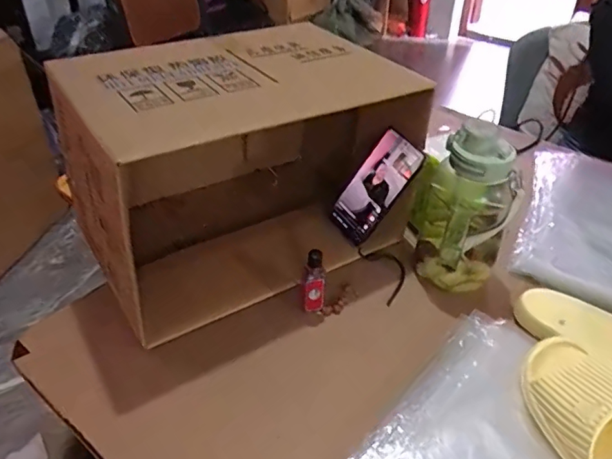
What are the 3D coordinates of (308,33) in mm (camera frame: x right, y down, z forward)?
(4, -279, 738)

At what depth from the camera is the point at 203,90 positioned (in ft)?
1.877

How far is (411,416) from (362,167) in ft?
1.110

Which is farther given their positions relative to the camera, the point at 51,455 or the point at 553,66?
the point at 553,66

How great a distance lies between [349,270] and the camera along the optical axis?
0.703m

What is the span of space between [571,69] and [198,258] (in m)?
1.120

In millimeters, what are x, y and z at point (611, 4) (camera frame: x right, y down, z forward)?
(619, -455, 1051)

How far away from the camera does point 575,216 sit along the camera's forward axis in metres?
0.779

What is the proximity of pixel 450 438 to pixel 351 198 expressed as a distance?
0.348 m

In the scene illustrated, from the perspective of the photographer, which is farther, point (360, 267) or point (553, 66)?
point (553, 66)

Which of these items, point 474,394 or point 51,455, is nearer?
point 474,394

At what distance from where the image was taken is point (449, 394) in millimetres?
544

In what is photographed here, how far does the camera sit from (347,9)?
2.728 m

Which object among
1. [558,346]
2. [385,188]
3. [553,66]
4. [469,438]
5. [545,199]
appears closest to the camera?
[469,438]

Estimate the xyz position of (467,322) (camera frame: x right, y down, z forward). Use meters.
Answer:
(0.194, 0.111, 0.625)

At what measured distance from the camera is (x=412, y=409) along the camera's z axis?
530 mm

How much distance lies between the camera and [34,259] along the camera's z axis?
69.00 inches

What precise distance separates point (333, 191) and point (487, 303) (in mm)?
270

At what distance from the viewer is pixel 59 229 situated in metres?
1.776

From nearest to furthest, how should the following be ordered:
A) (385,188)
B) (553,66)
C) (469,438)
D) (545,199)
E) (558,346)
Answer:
(469,438) < (558,346) < (385,188) < (545,199) < (553,66)

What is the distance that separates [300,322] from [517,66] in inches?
42.93

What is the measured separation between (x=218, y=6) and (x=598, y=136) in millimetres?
1951

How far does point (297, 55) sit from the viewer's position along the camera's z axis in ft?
2.156
